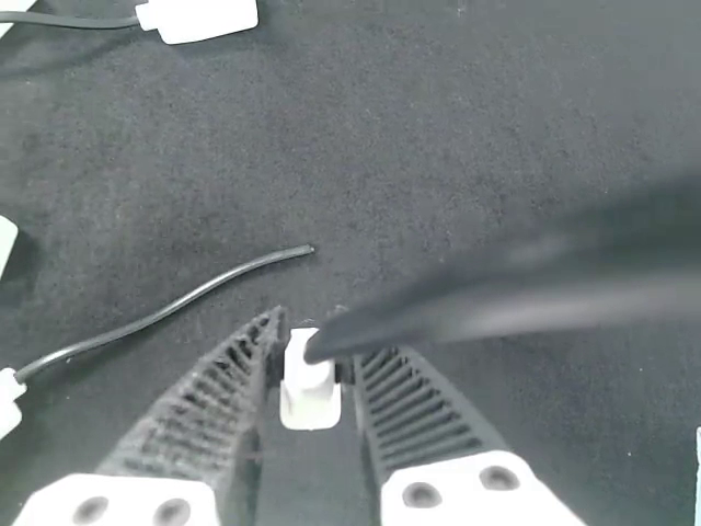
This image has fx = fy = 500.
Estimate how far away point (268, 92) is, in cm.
24.8
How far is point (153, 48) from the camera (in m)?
0.246
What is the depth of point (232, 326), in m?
0.218
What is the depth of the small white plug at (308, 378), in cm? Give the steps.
Real size ≈ 1.2 cm
Endpoints: (283, 378), (334, 378)
Apparent size = 334 - 283 = 51 px
Depth = focal length * real size / apparent size = 500 * 1.2 / 51 = 11.8 cm
